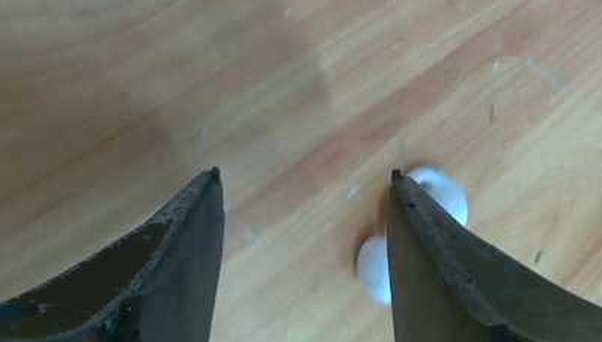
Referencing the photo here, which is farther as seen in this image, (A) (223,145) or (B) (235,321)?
(B) (235,321)

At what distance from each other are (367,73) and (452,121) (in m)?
0.045

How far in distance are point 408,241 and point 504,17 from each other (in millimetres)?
122

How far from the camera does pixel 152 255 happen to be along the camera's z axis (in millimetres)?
99

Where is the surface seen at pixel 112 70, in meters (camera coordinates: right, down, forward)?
(-0.039, -0.021, 0.135)

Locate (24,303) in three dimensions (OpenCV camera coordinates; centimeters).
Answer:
(-3.4, 1.6, 8.1)

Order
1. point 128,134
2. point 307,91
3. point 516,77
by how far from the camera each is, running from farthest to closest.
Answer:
1. point 516,77
2. point 307,91
3. point 128,134

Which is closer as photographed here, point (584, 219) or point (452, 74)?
point (452, 74)

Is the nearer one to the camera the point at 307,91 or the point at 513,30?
the point at 307,91

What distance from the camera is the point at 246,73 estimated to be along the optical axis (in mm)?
156

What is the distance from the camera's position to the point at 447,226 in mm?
114

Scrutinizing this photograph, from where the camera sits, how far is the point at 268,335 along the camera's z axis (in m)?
0.194

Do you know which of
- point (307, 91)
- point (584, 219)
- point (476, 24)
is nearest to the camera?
point (307, 91)

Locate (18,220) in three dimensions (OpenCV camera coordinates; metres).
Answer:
(-0.058, 0.010, 0.135)

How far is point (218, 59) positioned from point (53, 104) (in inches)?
1.51

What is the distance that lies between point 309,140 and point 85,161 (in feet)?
0.201

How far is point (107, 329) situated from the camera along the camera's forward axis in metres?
0.072

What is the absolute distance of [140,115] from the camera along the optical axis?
143 millimetres

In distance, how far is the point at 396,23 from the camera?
18.1 centimetres

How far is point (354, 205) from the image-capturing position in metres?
0.197

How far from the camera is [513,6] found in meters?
0.212

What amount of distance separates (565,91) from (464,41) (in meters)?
0.071

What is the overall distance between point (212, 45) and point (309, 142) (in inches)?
1.66
